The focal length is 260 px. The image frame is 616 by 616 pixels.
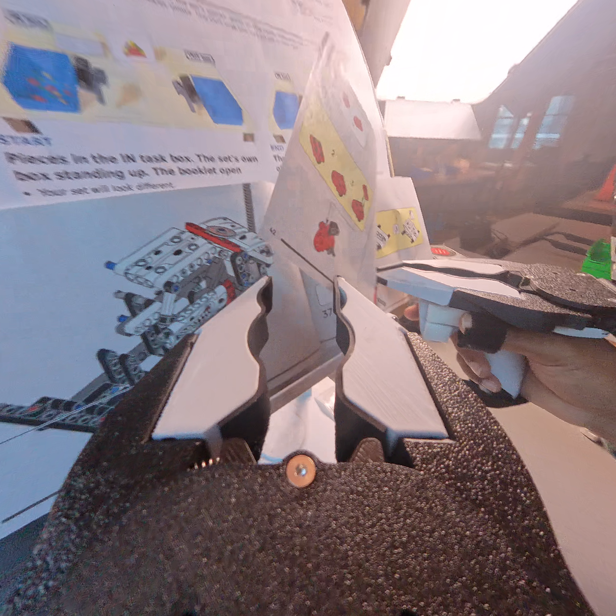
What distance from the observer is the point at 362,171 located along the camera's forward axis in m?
0.223

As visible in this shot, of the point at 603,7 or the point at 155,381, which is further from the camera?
the point at 603,7

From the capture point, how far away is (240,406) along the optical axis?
6.8 centimetres

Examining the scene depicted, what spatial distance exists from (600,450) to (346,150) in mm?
458

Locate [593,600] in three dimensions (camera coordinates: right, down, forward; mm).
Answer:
(231, 236, 209)

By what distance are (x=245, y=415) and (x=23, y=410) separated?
0.365ft

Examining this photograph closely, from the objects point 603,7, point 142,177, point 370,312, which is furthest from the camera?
point 603,7

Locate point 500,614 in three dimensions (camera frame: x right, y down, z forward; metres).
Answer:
(0.027, 0.043, 0.037)

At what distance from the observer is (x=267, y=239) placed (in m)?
0.159

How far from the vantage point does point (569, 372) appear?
0.585ft

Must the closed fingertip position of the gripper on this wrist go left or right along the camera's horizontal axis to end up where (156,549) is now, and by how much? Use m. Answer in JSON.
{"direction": "left", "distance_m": 0.025}

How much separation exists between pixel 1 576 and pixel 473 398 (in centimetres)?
28.2

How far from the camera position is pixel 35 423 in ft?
0.361

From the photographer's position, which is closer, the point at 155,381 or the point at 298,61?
the point at 155,381

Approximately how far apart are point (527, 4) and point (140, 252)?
21.06 inches

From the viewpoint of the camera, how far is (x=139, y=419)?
6.5 cm

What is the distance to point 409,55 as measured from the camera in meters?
0.379

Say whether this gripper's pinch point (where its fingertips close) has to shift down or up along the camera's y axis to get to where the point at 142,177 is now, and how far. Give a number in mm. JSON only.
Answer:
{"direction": "up", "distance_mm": 54}

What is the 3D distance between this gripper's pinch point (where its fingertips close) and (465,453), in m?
0.111

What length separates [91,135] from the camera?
0.122 metres

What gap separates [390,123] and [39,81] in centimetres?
48.0

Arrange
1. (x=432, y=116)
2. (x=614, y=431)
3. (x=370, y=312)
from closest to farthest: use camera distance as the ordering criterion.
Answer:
(x=370, y=312)
(x=614, y=431)
(x=432, y=116)

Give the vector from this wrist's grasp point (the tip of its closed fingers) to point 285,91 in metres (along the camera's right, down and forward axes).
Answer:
(-0.017, -0.144, 0.036)

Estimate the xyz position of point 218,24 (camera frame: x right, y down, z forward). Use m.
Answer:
(-0.056, -0.176, 0.161)

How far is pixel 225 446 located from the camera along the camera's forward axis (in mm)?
60

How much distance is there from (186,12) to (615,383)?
35.3 cm

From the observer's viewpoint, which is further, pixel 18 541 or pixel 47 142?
pixel 18 541
